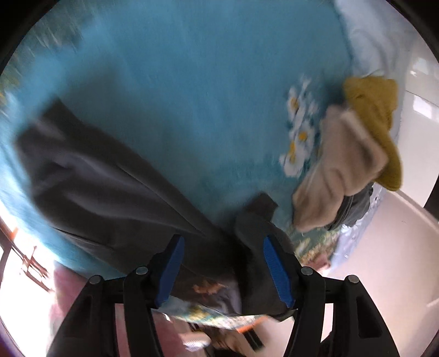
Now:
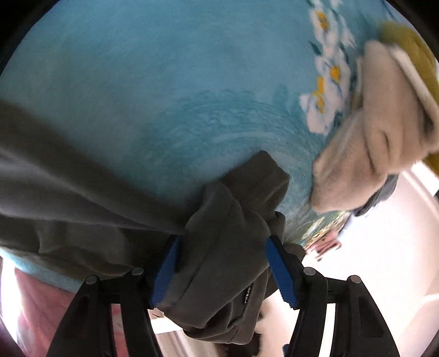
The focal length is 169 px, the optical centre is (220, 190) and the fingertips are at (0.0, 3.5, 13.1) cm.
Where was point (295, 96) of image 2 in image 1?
[276, 157]
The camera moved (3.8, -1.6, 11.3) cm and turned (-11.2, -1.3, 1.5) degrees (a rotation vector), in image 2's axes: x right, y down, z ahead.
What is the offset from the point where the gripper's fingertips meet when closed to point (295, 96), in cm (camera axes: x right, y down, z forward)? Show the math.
Same point in image 1: (276, 157)
Lens distortion: too large to triangulate
Depth by eye ~ 11.2 cm
Right of the camera ~ 6.0 cm
Down from the camera ~ -7.7 cm
From the fingertips = (right, down, depth) - fingertips = (6.0, -7.7, 11.2) - (0.0, 3.5, 13.1) = (6.0, -11.2, -1.9) cm
Is that point where the fingertips would close? no
